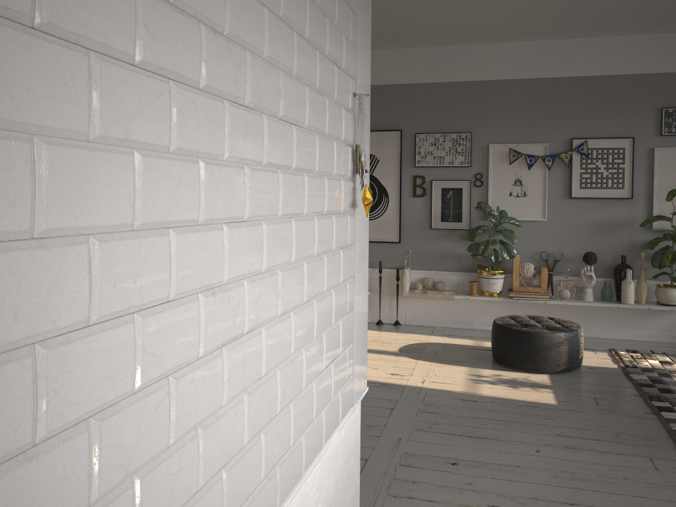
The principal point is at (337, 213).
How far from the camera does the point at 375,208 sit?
644 centimetres

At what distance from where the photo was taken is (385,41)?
19.8 ft

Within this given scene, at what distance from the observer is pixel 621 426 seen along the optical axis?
355 centimetres

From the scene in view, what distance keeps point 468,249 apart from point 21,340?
553 centimetres

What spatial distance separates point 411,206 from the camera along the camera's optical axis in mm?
6363

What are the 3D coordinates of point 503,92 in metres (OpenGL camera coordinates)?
(1.72, 1.26, -6.08)

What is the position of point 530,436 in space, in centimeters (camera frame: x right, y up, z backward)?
(112, -129, -339)

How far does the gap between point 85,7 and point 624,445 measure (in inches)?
140

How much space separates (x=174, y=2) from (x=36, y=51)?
0.34 m

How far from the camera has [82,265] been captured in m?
0.74

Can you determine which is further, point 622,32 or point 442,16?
point 622,32

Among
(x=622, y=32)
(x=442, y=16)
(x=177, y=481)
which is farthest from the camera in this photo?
(x=622, y=32)

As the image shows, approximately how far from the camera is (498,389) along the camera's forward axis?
4226 millimetres

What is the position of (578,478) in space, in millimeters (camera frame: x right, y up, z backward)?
(1185, -1307, -2877)

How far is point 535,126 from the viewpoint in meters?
6.00

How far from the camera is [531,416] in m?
3.69

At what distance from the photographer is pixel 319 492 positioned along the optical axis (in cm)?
185

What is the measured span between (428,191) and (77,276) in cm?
574

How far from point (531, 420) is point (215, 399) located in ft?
10.0

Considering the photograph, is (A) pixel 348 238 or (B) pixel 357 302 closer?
(A) pixel 348 238

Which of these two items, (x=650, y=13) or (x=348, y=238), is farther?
(x=650, y=13)

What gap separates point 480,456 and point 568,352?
1818 millimetres

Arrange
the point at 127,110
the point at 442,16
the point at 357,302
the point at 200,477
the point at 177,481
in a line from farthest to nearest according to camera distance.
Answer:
the point at 442,16 > the point at 357,302 > the point at 200,477 > the point at 177,481 > the point at 127,110
